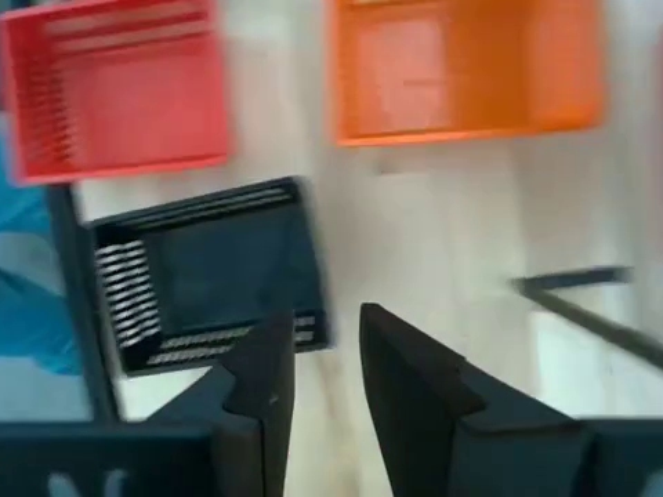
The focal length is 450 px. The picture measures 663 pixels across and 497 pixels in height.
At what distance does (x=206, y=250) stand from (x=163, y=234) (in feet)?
0.12

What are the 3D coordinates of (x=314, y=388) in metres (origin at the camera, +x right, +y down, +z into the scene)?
(-0.014, 0.109, 0.348)

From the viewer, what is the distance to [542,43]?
1.020 ft

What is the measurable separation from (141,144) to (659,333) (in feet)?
1.31

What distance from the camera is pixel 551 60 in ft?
1.02

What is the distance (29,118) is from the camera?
0.29 metres

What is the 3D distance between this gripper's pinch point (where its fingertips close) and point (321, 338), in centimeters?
21.4

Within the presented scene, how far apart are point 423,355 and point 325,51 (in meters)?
0.29

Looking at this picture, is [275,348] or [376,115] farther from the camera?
[376,115]

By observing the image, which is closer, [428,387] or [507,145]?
[428,387]

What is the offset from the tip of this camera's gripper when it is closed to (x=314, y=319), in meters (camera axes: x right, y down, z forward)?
(-0.014, 0.034, 0.222)

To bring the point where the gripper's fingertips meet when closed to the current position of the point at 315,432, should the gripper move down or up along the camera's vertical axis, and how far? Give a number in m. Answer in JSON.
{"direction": "down", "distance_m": 0.126}

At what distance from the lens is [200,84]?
0.33 meters

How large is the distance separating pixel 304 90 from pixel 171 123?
4.12 inches

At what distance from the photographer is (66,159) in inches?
12.63

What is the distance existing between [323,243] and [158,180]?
139 millimetres

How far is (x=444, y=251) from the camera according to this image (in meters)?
0.33

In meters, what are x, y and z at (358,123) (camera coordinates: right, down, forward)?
(0.019, -0.090, 0.326)

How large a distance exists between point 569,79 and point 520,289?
144 millimetres

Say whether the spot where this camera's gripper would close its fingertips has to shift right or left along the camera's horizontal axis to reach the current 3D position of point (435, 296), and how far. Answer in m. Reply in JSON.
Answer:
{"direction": "right", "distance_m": 0.075}

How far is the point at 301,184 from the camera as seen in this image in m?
0.33

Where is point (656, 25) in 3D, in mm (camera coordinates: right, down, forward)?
(208, -143, 305)

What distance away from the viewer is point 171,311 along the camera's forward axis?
0.35 m

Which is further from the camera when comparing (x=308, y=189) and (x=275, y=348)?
(x=308, y=189)

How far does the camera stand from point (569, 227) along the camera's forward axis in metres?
0.32
